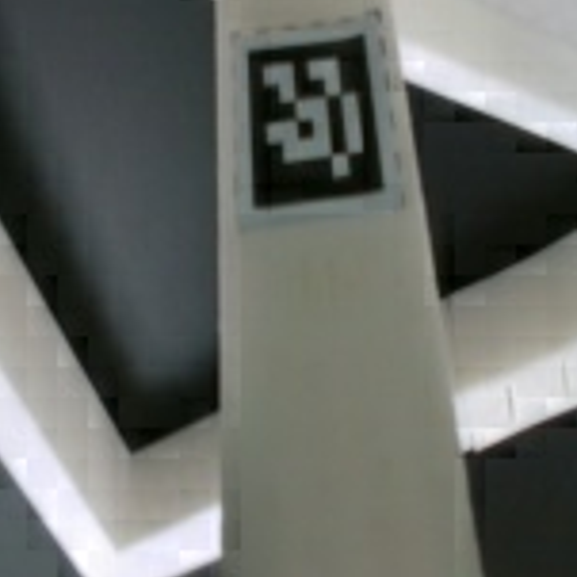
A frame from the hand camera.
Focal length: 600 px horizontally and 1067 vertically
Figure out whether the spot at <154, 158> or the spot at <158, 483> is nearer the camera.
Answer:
the spot at <154, 158>
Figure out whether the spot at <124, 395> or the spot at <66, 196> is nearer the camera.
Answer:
the spot at <66, 196>
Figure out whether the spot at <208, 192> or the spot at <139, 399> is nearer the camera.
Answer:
the spot at <208, 192>
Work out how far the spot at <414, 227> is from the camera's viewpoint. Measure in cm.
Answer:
8.1 centimetres
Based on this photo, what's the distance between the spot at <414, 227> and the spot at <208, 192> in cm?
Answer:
15.3 centimetres
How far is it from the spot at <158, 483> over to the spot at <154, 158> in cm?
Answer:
9.3 centimetres
